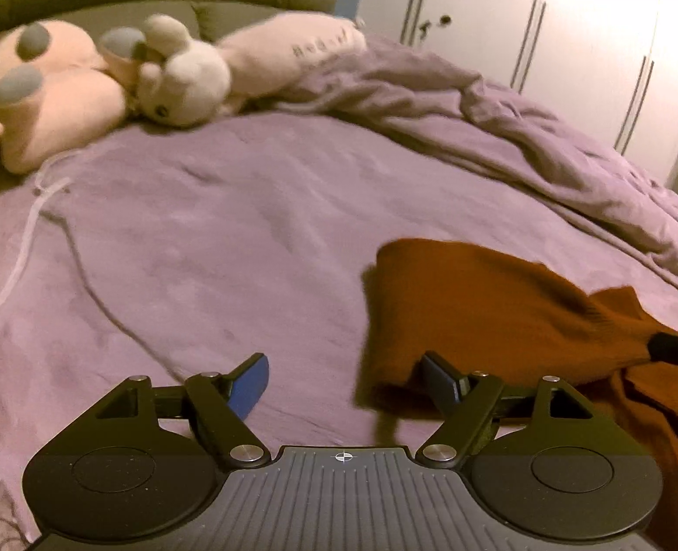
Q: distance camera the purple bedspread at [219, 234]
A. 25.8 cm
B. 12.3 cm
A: A. 25.8 cm
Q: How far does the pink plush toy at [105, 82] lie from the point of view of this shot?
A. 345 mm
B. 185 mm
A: A. 345 mm
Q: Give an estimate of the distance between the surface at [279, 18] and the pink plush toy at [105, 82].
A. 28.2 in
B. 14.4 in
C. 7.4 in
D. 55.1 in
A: B. 14.4 in
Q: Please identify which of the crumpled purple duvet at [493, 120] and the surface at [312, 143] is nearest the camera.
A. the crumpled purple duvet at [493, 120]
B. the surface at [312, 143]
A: B. the surface at [312, 143]
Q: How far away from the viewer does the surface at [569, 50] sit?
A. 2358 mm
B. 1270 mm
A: B. 1270 mm
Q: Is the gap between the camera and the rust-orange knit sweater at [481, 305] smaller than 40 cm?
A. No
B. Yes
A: B. Yes
